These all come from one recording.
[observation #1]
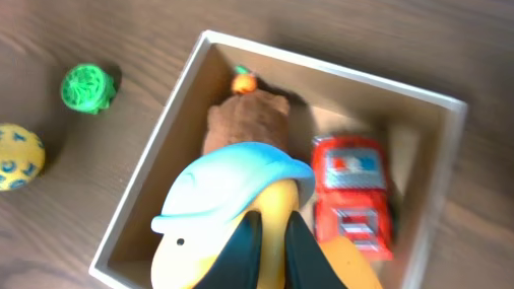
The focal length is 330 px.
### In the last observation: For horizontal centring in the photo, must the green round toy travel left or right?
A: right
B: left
A

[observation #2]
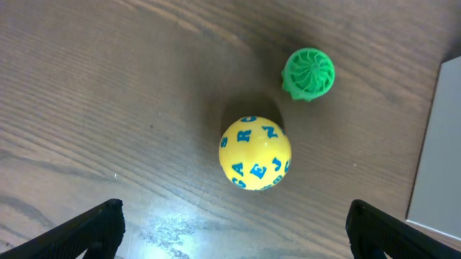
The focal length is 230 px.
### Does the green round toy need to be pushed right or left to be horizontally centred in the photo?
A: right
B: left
B

